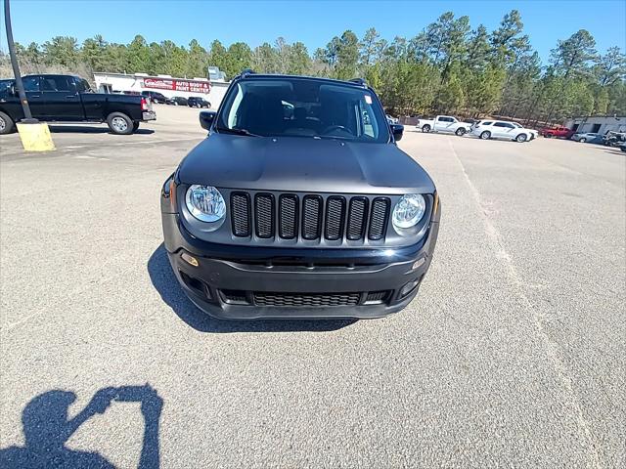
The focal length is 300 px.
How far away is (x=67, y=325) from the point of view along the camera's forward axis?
2279 mm

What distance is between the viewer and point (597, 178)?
35.7 ft

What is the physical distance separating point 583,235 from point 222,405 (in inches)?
226

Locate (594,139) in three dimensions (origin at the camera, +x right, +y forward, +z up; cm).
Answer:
(3973, 4253, 1347)

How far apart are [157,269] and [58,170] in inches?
213

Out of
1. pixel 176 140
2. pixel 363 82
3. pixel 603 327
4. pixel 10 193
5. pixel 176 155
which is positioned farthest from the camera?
pixel 176 140

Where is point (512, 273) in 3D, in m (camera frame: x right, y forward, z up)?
(2.30, 3.47, -0.45)

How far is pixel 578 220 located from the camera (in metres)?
5.56

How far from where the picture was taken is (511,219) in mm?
5340

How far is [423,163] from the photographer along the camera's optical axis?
10.7 metres

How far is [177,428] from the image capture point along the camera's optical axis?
1637 millimetres

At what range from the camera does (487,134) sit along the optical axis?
97.7ft

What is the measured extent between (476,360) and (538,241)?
123 inches

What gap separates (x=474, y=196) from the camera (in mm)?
6688

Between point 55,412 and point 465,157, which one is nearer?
point 55,412

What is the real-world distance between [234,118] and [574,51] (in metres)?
102

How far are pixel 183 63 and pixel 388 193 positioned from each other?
313 feet

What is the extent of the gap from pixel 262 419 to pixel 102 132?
1513 cm

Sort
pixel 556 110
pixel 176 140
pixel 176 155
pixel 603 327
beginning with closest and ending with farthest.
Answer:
1. pixel 603 327
2. pixel 176 155
3. pixel 176 140
4. pixel 556 110

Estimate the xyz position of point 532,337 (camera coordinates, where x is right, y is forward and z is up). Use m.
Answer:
(1.80, 2.47, -0.85)

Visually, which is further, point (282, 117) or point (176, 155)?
point (176, 155)

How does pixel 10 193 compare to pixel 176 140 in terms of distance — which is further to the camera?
pixel 176 140

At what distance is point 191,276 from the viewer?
1.90 m
